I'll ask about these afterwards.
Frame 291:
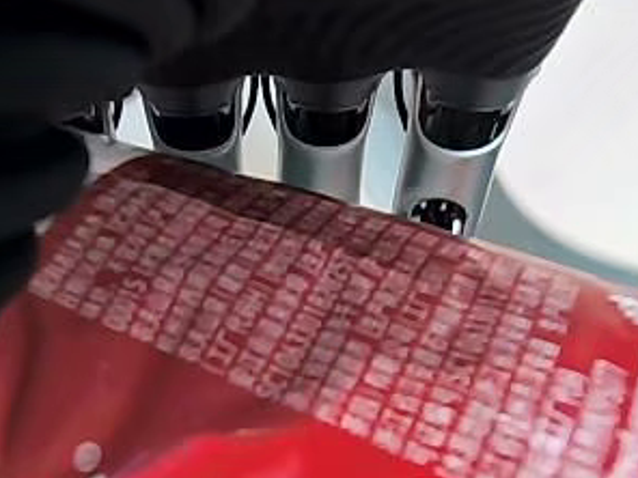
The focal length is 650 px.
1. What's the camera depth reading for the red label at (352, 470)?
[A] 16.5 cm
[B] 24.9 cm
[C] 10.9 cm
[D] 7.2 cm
[D] 7.2 cm
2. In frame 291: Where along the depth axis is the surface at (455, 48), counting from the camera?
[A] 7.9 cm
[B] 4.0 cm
[A] 7.9 cm
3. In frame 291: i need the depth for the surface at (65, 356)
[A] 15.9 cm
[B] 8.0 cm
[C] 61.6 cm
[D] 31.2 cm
[B] 8.0 cm
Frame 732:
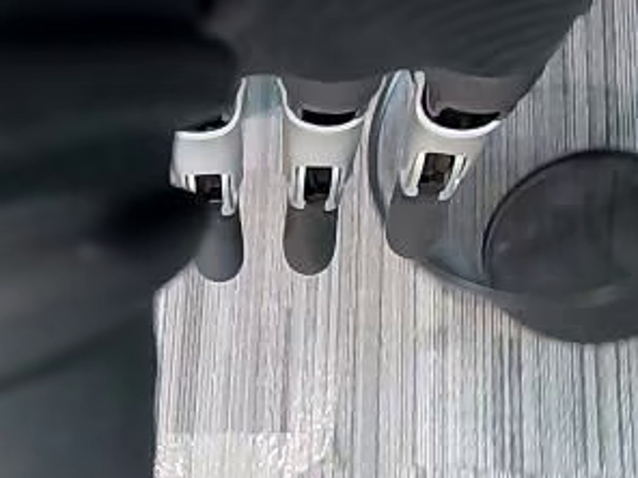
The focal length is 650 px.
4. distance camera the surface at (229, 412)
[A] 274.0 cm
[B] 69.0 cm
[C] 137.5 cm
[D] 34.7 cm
[B] 69.0 cm
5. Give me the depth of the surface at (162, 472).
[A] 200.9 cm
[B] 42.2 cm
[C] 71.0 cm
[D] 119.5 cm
[C] 71.0 cm
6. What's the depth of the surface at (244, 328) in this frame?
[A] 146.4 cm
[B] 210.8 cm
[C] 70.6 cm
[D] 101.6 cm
[C] 70.6 cm
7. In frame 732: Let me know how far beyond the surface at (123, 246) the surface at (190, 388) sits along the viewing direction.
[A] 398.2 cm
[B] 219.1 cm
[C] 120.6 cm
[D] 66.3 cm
[D] 66.3 cm
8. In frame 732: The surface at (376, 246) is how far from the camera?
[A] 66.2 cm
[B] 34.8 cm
[A] 66.2 cm
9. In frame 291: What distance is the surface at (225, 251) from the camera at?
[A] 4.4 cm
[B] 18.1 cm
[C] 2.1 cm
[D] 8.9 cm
[D] 8.9 cm
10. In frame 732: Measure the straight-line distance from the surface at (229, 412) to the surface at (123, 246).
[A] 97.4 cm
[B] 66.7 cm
[B] 66.7 cm
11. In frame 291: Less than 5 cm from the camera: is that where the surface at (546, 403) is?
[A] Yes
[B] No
[B] No
